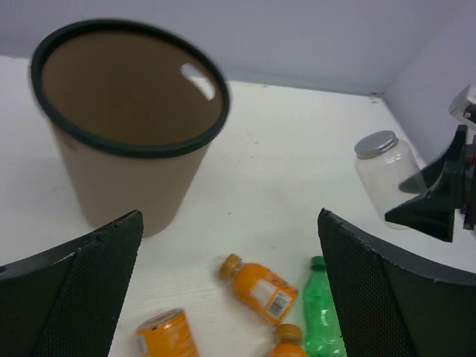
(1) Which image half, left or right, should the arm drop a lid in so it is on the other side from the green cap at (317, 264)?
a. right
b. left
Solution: b.
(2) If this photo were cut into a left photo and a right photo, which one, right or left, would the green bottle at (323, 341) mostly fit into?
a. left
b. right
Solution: b.
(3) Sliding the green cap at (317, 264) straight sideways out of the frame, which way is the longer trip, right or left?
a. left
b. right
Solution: a.
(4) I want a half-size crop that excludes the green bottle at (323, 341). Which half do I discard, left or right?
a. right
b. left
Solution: a.
